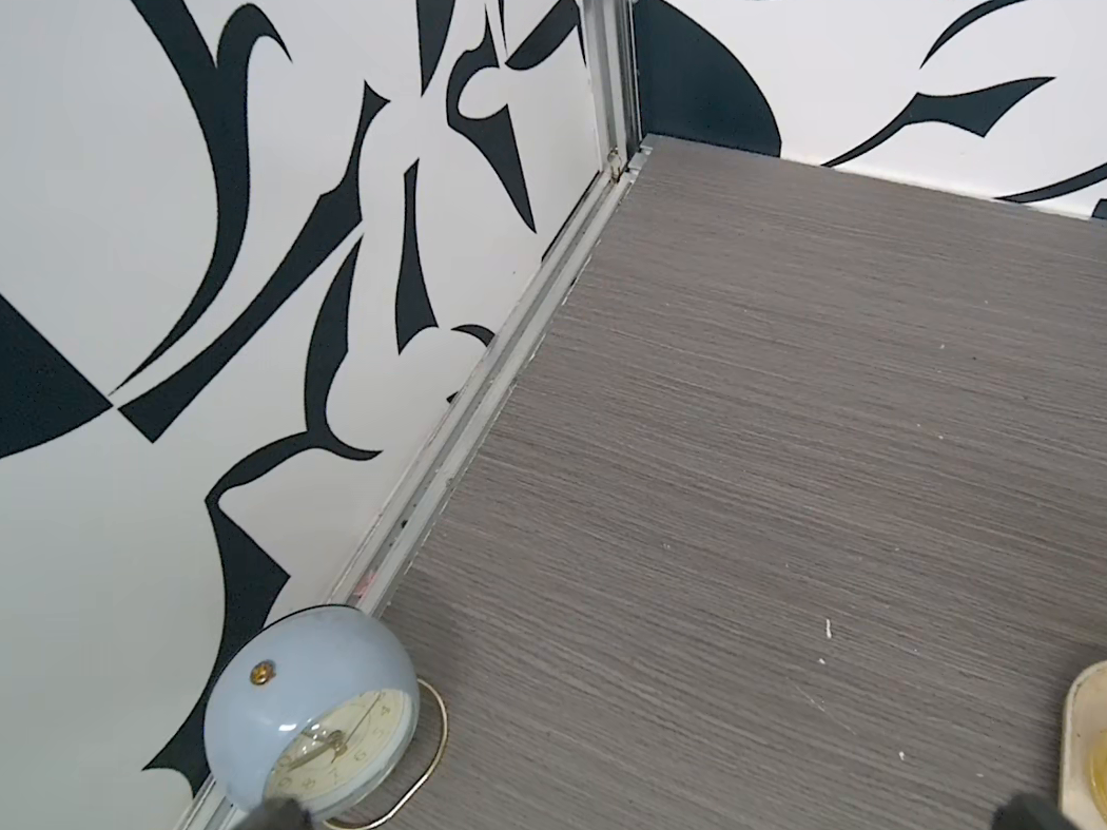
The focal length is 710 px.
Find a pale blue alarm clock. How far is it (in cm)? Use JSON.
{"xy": [313, 709], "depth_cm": 29.3}
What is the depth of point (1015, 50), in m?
0.50
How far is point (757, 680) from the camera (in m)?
0.37
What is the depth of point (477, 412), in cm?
51.5
